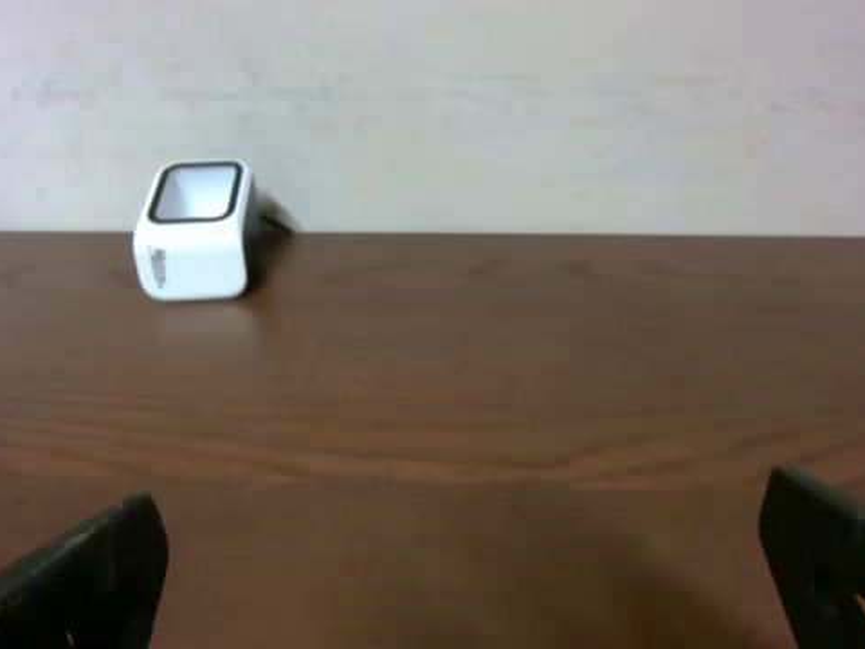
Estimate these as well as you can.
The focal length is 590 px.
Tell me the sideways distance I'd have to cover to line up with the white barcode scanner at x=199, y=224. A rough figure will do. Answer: 0.20 metres to the left
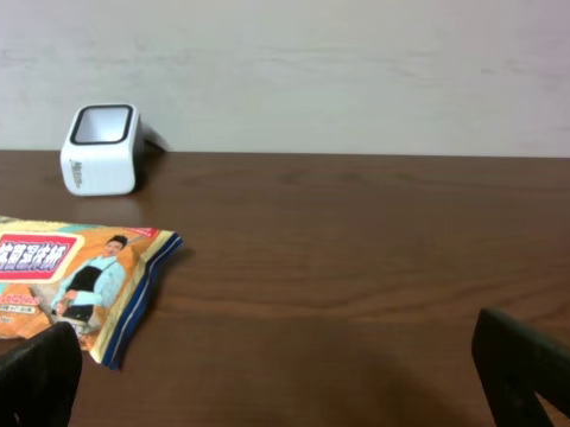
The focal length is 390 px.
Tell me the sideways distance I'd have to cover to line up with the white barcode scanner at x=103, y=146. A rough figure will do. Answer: 0.20 metres to the left
